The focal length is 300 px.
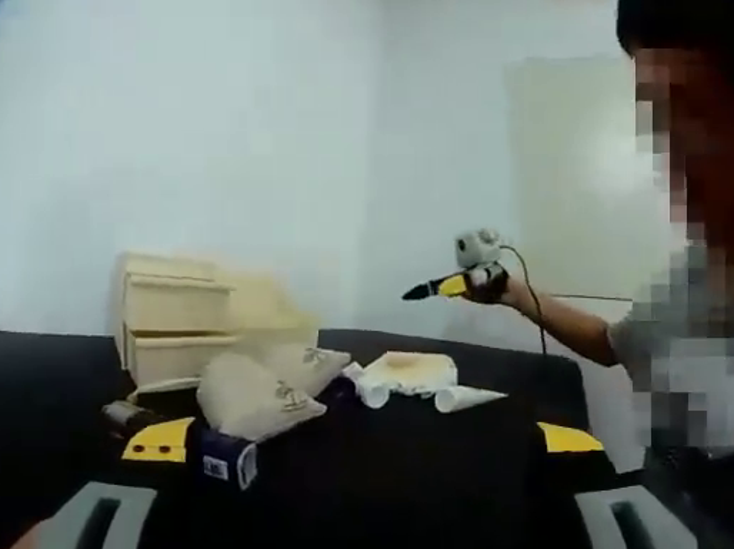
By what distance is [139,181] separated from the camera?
0.458m

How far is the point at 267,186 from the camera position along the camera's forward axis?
0.710 m

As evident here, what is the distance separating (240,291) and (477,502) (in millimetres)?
563

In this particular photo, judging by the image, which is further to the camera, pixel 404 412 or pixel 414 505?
pixel 404 412

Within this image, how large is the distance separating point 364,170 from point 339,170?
124 millimetres

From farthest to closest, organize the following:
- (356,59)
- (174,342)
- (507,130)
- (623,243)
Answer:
1. (356,59)
2. (507,130)
3. (623,243)
4. (174,342)

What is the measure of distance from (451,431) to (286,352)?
6.88 inches

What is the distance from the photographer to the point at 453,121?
0.828 metres

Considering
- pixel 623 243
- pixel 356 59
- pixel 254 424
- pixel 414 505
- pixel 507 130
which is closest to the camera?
pixel 414 505

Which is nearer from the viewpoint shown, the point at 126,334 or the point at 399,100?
the point at 126,334

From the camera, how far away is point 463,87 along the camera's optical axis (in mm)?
806

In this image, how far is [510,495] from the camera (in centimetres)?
13.4

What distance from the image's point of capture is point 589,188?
23.20 inches

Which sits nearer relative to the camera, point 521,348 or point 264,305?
point 264,305

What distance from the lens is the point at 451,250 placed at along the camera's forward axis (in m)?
0.816

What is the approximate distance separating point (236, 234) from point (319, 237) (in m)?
0.261

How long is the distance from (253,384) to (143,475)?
0.157m

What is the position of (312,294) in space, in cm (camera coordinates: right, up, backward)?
(-15.5, -5.5, -84.3)

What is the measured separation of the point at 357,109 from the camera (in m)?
0.950

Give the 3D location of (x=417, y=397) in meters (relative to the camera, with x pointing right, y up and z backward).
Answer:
(0.059, -0.143, -0.330)

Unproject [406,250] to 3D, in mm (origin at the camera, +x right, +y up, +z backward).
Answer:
(117, 73, -902)

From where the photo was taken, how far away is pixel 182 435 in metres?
0.078

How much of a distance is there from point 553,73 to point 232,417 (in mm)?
1056
